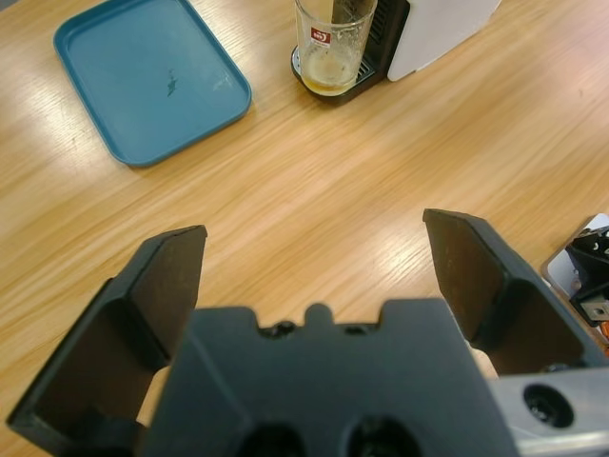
Q: In the actual world, the coffee at (330, 71) is how far from the point at (57, 105) in inches?
A: Approximately 12.6 inches.
Q: Could you figure out which of the point at (221, 105) and the coffee at (330, 71) is farther away?
A: The point at (221, 105).
Q: If I'm looking through this camera, how far away is the point at (120, 246) in inches?
A: Approximately 11.6 inches.
Q: Estimate, in the real 3D scene, the distance from the point at (274, 184) to the point at (583, 145). Use inches.
A: Approximately 15.4 inches.
Q: How far is the point at (583, 145) from me, looking through this camera in inches?
A: Approximately 13.7 inches.
Q: What's the distance to the point at (475, 149) from the camera position in inches?
A: Approximately 13.3 inches.
